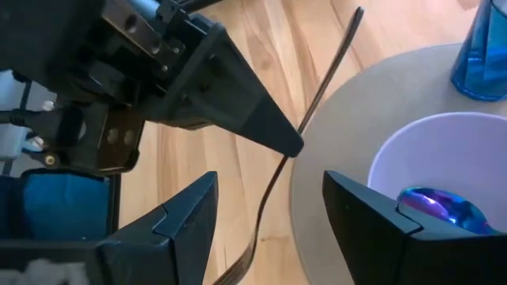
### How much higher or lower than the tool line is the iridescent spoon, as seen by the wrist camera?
Around 7.7 centimeters down, I think.

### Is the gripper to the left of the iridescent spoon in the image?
Yes.

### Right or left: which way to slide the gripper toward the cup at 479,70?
I'd say right.

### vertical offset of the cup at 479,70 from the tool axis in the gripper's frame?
It's 3.2 centimeters up in the gripper's frame.

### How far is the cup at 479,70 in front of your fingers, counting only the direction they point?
Roughly 16.2 centimeters.

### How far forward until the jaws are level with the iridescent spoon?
Looks like 9.8 centimeters.

